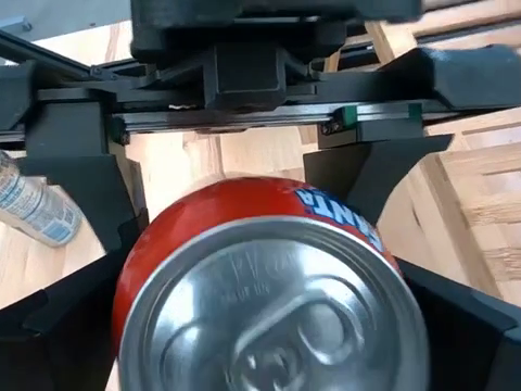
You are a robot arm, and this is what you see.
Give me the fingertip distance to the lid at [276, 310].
The gap is 4.7 cm.
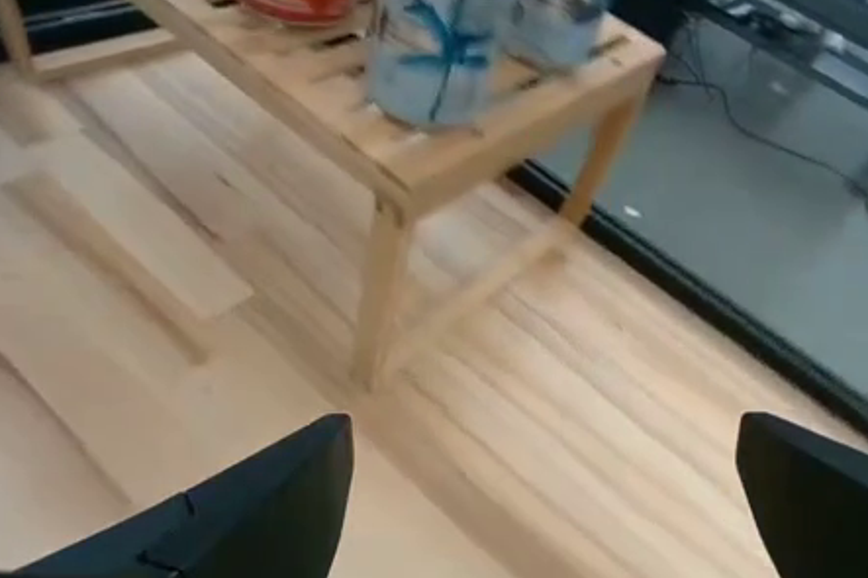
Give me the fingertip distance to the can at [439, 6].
The gap is 20.9 cm.
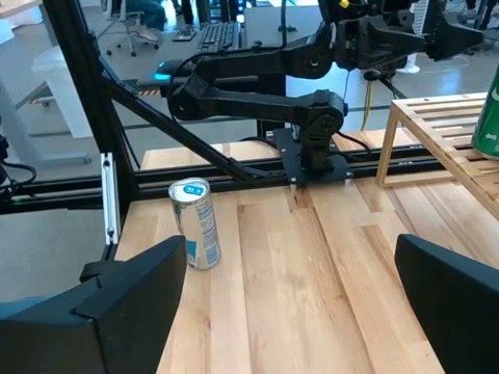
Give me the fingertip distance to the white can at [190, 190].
The gap is 33.6 cm.
